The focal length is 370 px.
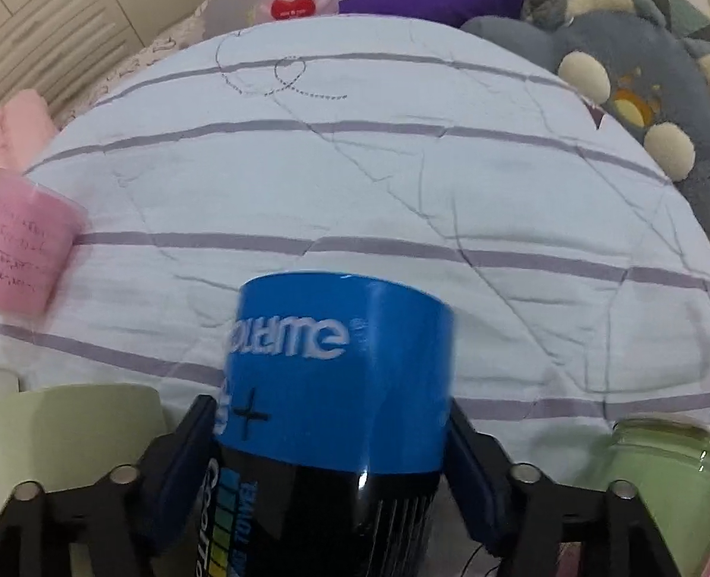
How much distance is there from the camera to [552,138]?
0.161 meters

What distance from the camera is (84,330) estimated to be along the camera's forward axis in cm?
14.2

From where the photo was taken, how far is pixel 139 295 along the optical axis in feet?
0.481

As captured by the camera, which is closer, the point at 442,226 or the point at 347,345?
the point at 347,345

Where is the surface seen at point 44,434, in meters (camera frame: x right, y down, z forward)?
(-0.082, 0.038, 0.066)

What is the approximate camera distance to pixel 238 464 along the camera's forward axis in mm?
75

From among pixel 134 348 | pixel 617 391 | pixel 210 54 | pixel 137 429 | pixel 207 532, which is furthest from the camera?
pixel 210 54

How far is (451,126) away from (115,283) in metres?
0.181

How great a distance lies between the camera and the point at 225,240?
15.3 cm

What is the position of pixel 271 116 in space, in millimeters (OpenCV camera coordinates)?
(-43, -93, 177)

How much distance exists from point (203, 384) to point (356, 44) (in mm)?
211

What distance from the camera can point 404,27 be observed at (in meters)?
0.202

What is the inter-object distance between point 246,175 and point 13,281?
0.129 metres

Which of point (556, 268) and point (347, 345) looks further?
point (556, 268)

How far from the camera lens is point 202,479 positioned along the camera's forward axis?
0.276 feet

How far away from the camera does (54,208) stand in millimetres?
131

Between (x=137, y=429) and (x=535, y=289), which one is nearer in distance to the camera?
(x=137, y=429)

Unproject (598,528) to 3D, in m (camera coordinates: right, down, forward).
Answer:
(0.059, 0.055, 0.058)

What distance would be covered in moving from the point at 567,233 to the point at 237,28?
96.0 centimetres

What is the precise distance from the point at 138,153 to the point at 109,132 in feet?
0.157

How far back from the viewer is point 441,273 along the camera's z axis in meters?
0.140

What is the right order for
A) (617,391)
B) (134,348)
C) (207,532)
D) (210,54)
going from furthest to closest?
1. (210,54)
2. (134,348)
3. (617,391)
4. (207,532)

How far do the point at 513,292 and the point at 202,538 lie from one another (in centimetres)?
13.6
